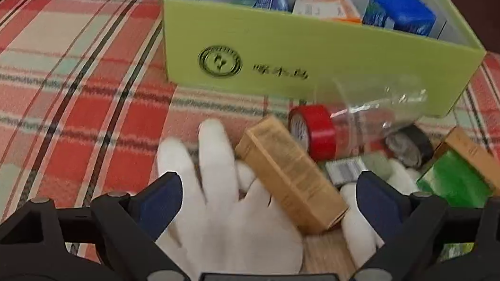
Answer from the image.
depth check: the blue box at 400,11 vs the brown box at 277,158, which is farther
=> The blue box.
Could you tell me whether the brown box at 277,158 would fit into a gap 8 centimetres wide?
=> Yes.
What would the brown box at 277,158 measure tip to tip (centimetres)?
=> 8.1 centimetres.
